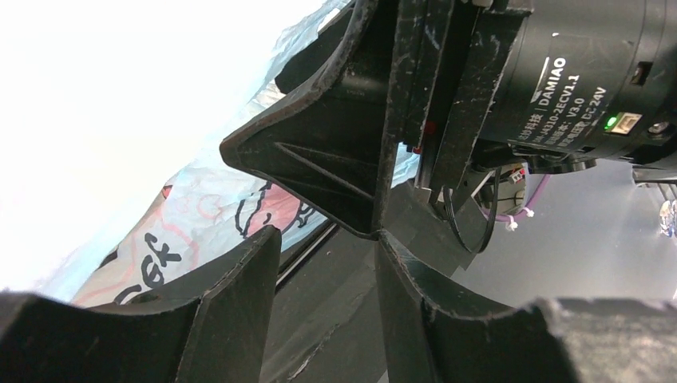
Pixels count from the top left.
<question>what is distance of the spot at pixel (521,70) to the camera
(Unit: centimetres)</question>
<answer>Its depth is about 9.8 centimetres.</answer>
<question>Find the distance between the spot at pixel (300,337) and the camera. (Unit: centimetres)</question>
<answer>Roughly 29.4 centimetres from the viewpoint.</answer>
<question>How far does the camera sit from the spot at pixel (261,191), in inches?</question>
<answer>Roughly 11.2 inches.</answer>
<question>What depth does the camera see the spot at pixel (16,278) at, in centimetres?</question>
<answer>Its depth is about 21.2 centimetres.</answer>
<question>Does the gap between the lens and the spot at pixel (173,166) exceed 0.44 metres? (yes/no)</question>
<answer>no</answer>
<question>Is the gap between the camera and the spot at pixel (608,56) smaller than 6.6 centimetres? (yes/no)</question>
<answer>no</answer>
